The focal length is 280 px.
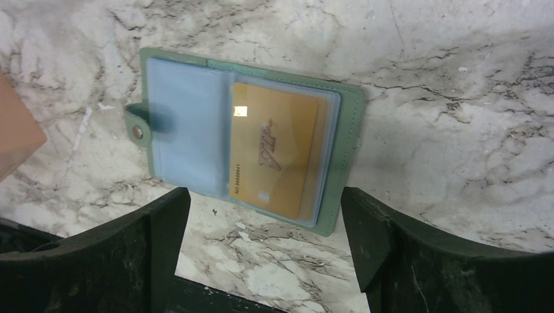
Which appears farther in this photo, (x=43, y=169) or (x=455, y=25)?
(x=43, y=169)

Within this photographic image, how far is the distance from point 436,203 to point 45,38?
324 millimetres

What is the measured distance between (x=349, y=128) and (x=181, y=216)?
100mm

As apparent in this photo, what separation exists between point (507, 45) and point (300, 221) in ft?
0.478

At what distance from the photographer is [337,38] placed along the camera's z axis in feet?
0.495

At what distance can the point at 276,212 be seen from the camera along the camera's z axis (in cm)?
20.2

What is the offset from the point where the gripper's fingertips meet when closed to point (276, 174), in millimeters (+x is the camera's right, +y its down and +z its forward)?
(5, -8, 37)

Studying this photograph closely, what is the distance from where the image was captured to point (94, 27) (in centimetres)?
21.2

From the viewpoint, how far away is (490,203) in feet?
0.499

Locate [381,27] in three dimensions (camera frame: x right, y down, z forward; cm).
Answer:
(5.1, -6.6, 14.2)

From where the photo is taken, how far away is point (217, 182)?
0.688 feet

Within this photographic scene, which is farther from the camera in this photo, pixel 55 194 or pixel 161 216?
pixel 55 194

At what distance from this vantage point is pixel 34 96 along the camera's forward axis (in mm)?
273

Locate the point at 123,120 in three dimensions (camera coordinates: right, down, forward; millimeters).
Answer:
(-132, -32, 238)

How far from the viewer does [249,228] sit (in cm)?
22.8

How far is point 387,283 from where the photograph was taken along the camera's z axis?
0.092 meters

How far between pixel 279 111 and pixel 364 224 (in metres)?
0.084

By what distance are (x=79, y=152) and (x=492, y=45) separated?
33.5 cm

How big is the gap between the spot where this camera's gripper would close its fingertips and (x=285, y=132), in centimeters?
4.2

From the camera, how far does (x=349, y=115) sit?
155 mm

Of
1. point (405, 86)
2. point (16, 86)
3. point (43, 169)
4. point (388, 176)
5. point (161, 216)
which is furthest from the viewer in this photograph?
point (43, 169)

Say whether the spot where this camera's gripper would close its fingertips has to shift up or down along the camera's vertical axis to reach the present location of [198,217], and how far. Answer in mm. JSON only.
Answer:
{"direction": "down", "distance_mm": 33}

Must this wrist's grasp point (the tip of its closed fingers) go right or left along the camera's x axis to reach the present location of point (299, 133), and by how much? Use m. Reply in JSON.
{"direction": "right", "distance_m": 0.019}

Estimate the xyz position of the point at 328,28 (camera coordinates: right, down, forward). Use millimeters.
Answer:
(26, -70, 151)

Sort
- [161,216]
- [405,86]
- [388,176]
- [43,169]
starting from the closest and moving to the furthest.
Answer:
[161,216] < [405,86] < [388,176] < [43,169]

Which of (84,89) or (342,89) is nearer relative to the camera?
(342,89)

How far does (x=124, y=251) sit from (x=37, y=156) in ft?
1.048
